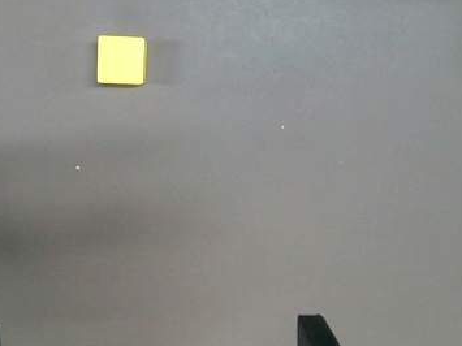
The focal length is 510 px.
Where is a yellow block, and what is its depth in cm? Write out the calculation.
Location: (122, 55)
Edge pixels: (98, 60), (146, 60)
Apparent size = 146 − 98 = 48 px
Physical size ≈ 5.1 cm
Distance = focal length × physical size / apparent size = 510 × 5.1 / 48 = 54.2 cm
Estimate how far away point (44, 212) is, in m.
0.609
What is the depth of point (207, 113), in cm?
59.1
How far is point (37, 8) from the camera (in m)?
0.577
